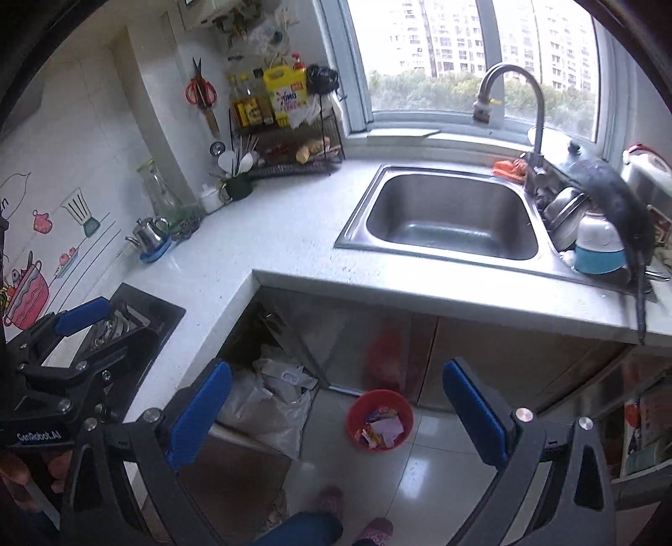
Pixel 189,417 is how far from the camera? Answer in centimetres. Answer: roughly 6.9 cm
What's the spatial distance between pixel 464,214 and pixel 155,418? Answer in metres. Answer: roughly 0.779 m
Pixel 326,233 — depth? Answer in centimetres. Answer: roughly 50.4 cm
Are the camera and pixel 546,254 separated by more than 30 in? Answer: no
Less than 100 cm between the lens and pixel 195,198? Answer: yes
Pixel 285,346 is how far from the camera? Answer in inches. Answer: roughly 30.7 in
